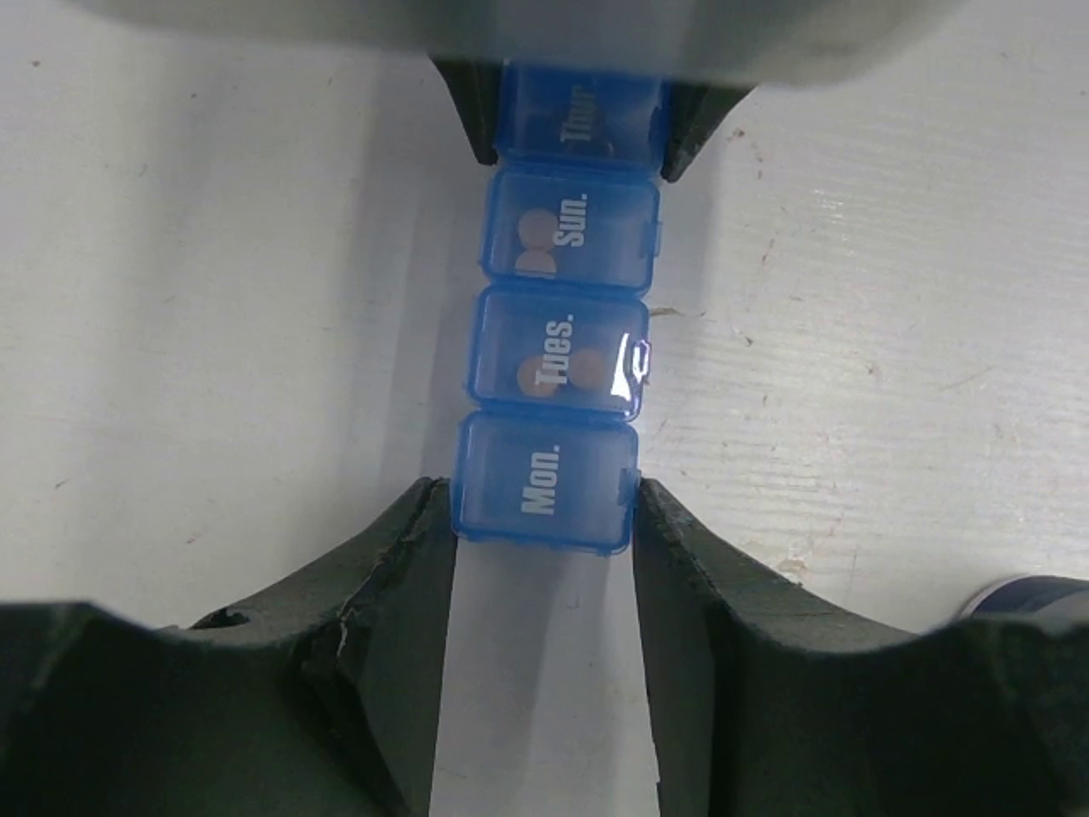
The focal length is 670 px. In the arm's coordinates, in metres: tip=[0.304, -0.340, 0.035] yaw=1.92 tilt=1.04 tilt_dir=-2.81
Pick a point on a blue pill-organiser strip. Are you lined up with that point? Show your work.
Blue pill-organiser strip: pixel (547, 468)
Going straight down, the gripper lands at: (545, 496)
Error right in the image ~ 0.000 m
Error up in the image ~ 0.005 m
Image right, in the arm's axes = (cos(yaw), sin(yaw)) = (cos(1.92), sin(1.92)) = (-0.342, 0.940)
Image up, in the arm's axes = (-sin(yaw), cos(yaw)) = (-0.940, -0.342)
Move = error right * image right + error up * image up = 0.000 * (-0.342, 0.940) + 0.005 * (-0.940, -0.342) = (-0.005, -0.002) m
Goal = tip + move = (0.304, -0.340) + (-0.005, -0.002) = (0.299, -0.342) m
Length of the move = sqrt((-0.005)**2 + (-0.002)**2) = 0.005 m
Lined up (within 0.02 m)? 0.005 < 0.02, so yes
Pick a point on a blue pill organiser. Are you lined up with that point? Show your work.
Blue pill organiser: pixel (572, 225)
Going straight down, the gripper lands at: (545, 496)
Error right in the image ~ 0.006 m
Error up in the image ~ 0.060 m
Image right, in the arm's axes = (cos(yaw), sin(yaw)) = (cos(1.92), sin(1.92)) = (-0.342, 0.940)
Image up, in the arm's axes = (-sin(yaw), cos(yaw)) = (-0.940, -0.342)
Move = error right * image right + error up * image up = 0.006 * (-0.342, 0.940) + 0.060 * (-0.940, -0.342) = (-0.058, -0.015) m
Goal = tip + move = (0.304, -0.340) + (-0.058, -0.015) = (0.246, -0.355) m
Length of the move = sqrt((-0.058)**2 + (-0.015)**2) = 0.060 m
Lined up (within 0.02 m)? 0.060 >= 0.02, so no
